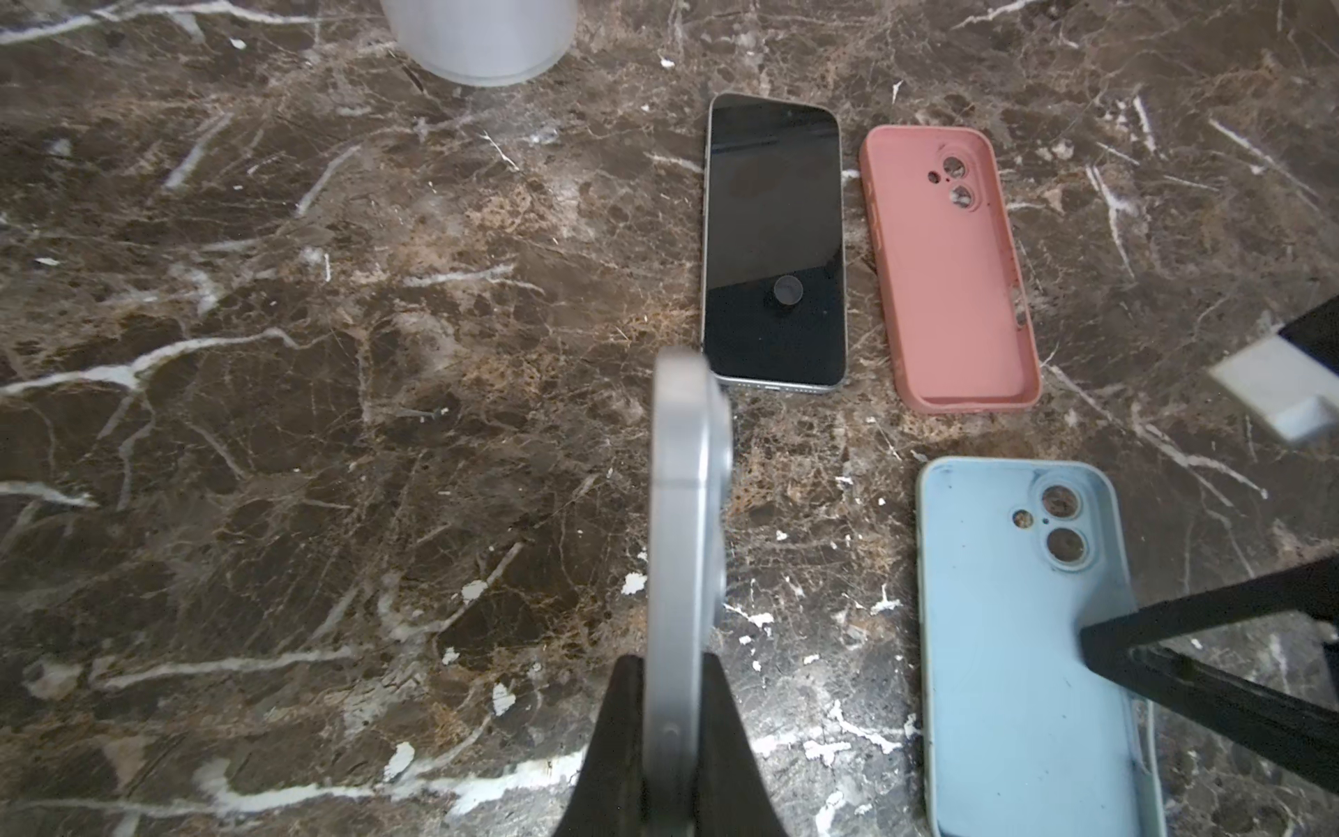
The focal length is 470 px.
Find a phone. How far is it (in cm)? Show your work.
Position in the image: (774, 254)
Opposite edges: (774, 100), (774, 387)
Apparent size = 387 − 100 = 287 px
True size ≈ 14.9 cm
Distance from the camera = focal length × true size ÷ apparent size = 470 × 14.9 ÷ 287 = 24.4 cm
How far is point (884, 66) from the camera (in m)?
0.28
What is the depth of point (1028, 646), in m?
0.21
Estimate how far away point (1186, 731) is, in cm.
21.5
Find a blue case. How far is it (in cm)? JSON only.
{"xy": [1039, 736], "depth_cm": 20.4}
